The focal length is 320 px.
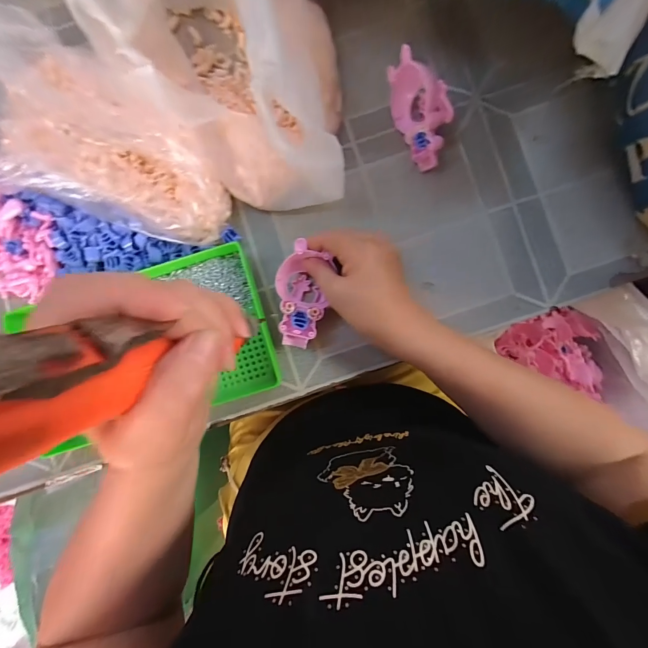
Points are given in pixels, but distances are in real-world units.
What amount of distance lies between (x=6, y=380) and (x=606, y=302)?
0.597 metres

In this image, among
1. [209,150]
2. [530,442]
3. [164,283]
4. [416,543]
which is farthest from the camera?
[209,150]

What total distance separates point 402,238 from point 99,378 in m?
0.308

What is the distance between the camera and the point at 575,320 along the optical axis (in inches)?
27.09

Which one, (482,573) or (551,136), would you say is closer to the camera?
(482,573)

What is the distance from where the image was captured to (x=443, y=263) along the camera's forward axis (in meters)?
0.341

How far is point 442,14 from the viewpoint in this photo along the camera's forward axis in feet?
1.142

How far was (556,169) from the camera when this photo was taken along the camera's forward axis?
1.086 feet

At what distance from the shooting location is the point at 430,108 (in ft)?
0.996

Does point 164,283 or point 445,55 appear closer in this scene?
point 164,283

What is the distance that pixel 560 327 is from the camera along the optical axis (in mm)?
680

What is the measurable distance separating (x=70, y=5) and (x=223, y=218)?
0.194 meters

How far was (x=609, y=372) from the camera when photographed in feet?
2.325

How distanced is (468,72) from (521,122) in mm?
80

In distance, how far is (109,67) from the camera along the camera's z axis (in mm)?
282

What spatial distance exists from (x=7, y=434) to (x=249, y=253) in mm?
282

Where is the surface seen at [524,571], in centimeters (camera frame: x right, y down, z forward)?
(9.8, 12.1, 15.7)

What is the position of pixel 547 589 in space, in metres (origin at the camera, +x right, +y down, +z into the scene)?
(0.104, 0.123, 0.149)

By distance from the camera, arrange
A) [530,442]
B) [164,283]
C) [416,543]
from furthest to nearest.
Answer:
[530,442] > [416,543] > [164,283]

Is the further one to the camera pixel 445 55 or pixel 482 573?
pixel 445 55

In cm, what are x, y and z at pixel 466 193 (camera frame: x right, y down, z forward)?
(15.3, -14.0, 34.5)

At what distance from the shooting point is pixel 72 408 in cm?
10.2

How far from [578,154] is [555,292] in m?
0.140
